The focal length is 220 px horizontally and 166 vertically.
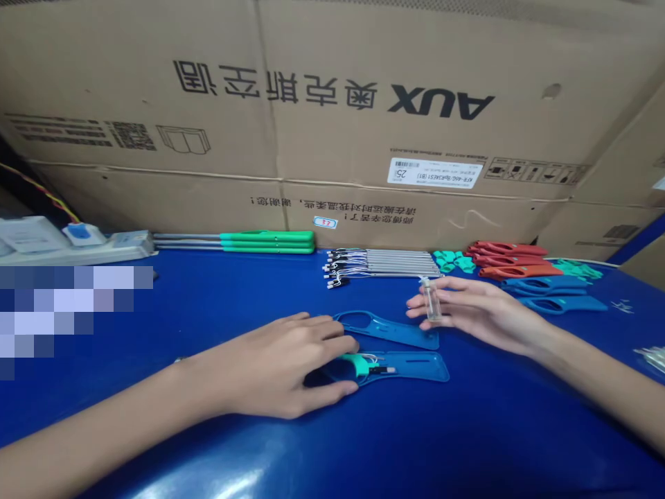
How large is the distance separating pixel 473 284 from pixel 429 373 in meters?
0.131

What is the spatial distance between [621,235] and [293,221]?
70.3cm

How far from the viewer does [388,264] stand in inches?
15.64

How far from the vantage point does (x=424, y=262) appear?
0.405 metres

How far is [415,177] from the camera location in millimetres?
336

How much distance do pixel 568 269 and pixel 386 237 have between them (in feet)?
1.279

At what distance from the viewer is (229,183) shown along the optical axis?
0.387m

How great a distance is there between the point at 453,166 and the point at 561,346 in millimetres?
321

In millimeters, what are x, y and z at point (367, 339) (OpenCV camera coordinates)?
(43, 139, 257)

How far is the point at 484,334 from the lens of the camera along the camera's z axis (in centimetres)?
21.4

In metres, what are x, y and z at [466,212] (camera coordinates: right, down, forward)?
(0.249, -0.089, 0.374)

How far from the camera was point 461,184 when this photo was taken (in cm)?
33.5

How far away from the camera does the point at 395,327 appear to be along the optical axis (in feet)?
0.890

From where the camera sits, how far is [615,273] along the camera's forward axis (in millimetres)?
398

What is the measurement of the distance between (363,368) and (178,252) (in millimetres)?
399

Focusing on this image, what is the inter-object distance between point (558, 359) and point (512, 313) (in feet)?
0.225

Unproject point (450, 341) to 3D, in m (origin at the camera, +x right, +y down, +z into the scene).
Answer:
(0.144, 0.147, 0.250)

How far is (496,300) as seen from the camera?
0.603 ft
